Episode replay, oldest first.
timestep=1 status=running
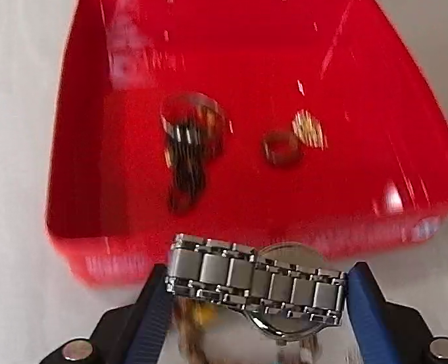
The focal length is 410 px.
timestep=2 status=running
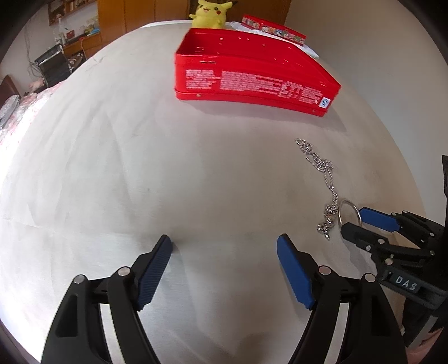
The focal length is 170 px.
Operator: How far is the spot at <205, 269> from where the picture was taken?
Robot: Approx. 12.0cm.
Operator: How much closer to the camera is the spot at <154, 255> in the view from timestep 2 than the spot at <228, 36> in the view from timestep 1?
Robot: 26.8cm.
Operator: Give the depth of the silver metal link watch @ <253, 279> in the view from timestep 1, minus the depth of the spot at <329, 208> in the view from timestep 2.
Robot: -4.5cm.
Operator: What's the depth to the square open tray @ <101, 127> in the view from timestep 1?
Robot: Approx. 29.7cm.
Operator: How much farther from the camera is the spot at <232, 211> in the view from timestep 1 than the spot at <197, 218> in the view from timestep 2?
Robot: 13.5cm.
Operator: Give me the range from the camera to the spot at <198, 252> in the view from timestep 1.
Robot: Approx. 11.6cm.
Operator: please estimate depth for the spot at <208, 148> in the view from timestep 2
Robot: Approx. 17.2cm.
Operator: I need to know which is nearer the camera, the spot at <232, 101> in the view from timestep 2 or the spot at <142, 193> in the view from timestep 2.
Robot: The spot at <142, 193> in the view from timestep 2.
